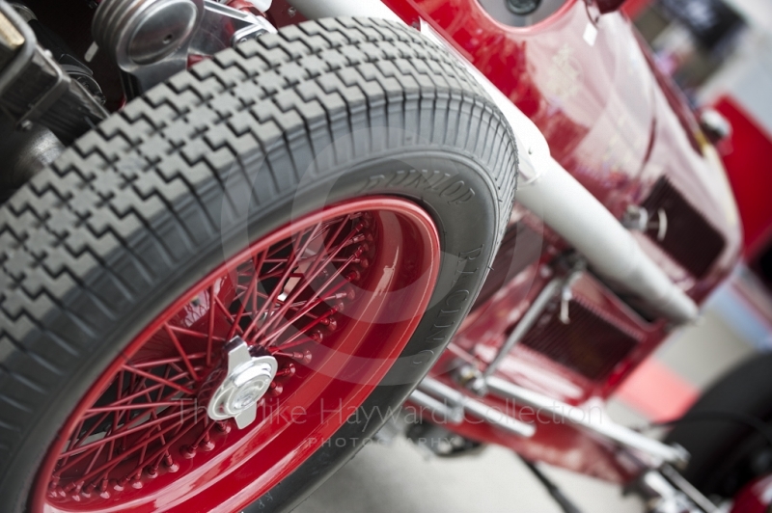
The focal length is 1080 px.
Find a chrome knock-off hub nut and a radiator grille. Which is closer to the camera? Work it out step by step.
Chrome knock-off hub nut: pixel (241, 385), depth ≈ 152.7 cm
Radiator grille: pixel (581, 340), depth ≈ 233.2 cm
Comparison: 152.7 < 233.2
Answer: chrome knock-off hub nut
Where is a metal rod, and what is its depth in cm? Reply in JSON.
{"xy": [588, 422], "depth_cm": 219.7}
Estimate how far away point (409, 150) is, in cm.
142.5
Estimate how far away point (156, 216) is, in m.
1.308
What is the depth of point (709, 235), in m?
2.412
